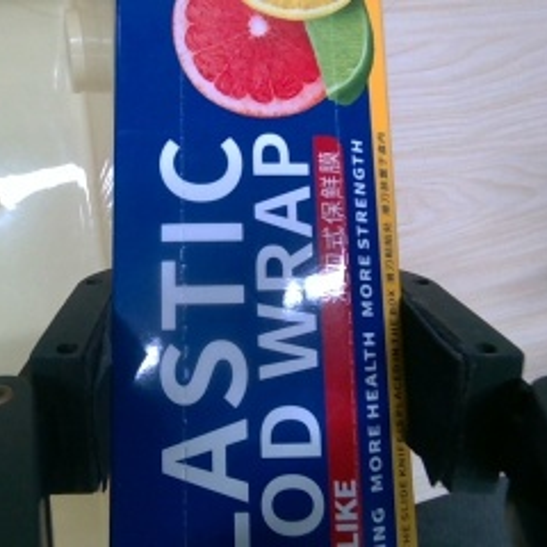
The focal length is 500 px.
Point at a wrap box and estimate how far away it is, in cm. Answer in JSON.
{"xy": [249, 297], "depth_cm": 8.6}
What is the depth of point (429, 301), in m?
0.087
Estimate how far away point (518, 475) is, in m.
0.070
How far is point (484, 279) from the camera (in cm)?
42.2
